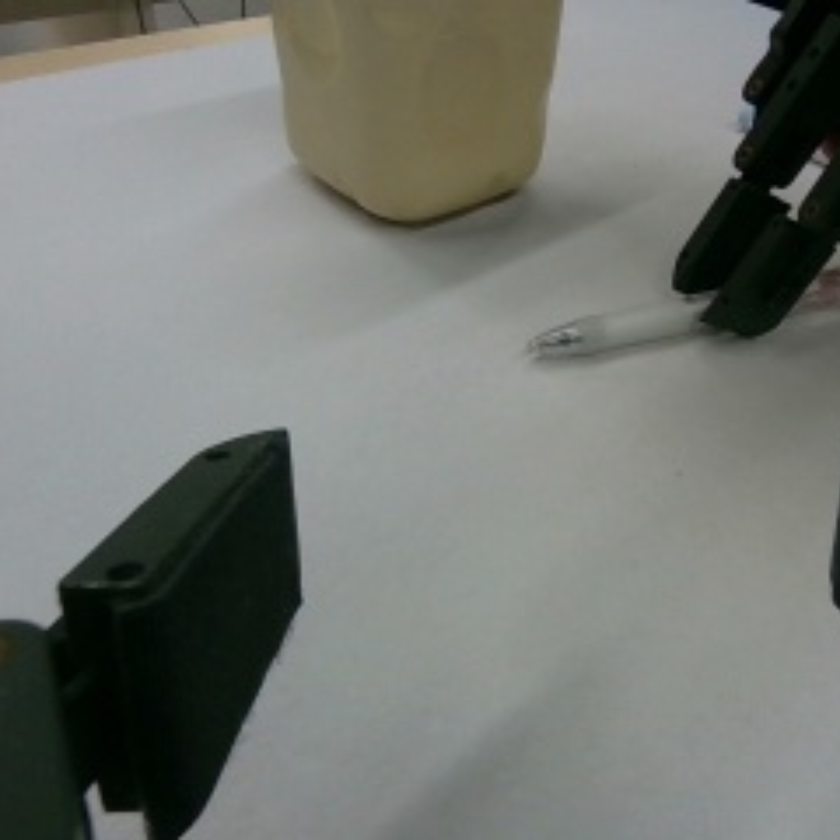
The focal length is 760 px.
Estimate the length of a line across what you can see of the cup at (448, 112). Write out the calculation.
Physical size ≈ 9.6 cm
Endpoints: (285, 112), (544, 112)
Size in the image = 544 - 285 = 259 px
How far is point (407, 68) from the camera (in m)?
0.24
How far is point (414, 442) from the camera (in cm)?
20.4
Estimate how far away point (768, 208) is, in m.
0.25
